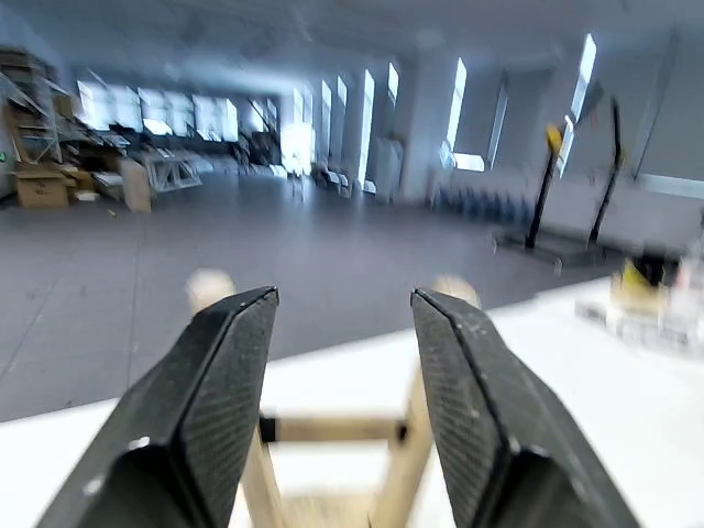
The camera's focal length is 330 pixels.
Q1. Tell me how far into the scene point x=446, y=451 sits, measured from the camera.
A1. 7.1 centimetres.

Q2. How far back is point x=591, y=314 relative to point x=248, y=319, as seen by the camera?
A2. 69.0 centimetres.

Q3. Say how far point x=453, y=492 is from point x=252, y=358.
A3. 5.2 centimetres.

Q4. Quick one: depth of point x=252, y=358?
A4. 7.8 centimetres.

Q5. What depth does the camera see point x=468, y=360 at?
A5. 6.2 centimetres.

